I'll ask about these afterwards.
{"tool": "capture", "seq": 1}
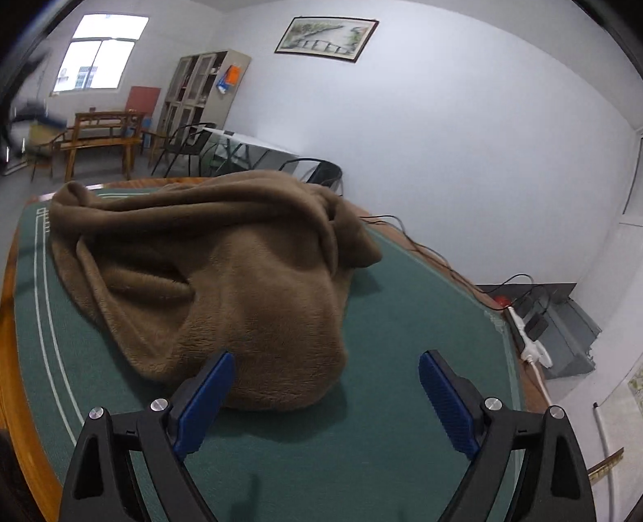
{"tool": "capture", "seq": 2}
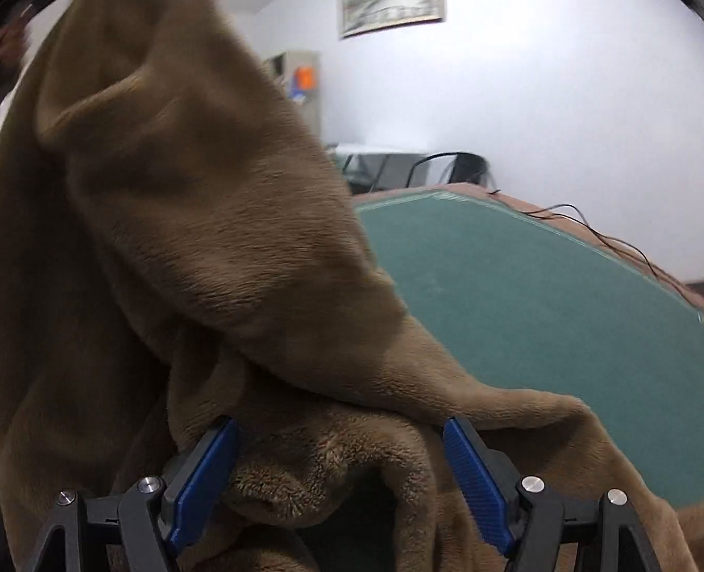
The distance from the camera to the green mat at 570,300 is 0.33 meters.
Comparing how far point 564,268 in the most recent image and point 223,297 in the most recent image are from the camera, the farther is point 564,268 in the most recent image.
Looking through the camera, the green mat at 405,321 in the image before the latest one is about 0.31 meters away.
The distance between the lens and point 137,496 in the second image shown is 0.05 meters.
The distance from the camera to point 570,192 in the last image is 1.63 meters.
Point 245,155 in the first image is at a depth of 2.40 meters.
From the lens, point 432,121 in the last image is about 2.27 meters away.
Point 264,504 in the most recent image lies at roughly 0.08 meters from the camera.
